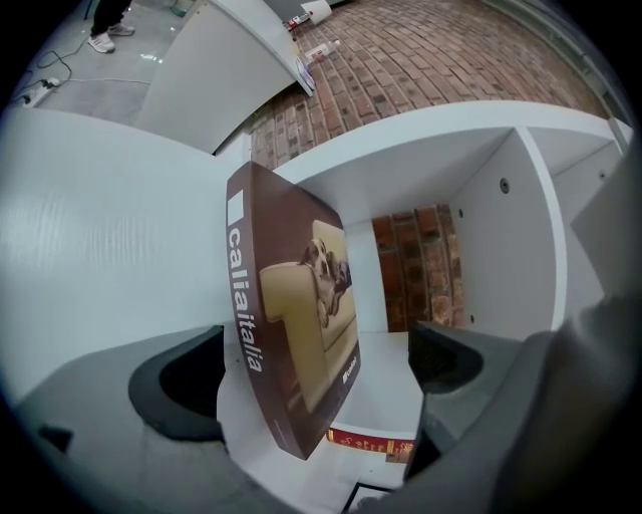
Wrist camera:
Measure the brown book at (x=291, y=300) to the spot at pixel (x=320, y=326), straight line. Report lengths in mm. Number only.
45
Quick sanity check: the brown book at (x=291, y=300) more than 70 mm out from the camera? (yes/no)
yes
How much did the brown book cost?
The photo doesn't show its price, so I can't tell.
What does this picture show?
A wide-angle view from a gripper shows a brown book with a dog on a sofa on its cover, in front of white shelving with brick behind it.
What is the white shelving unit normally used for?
It is normally used for storing or displaying things such as books.
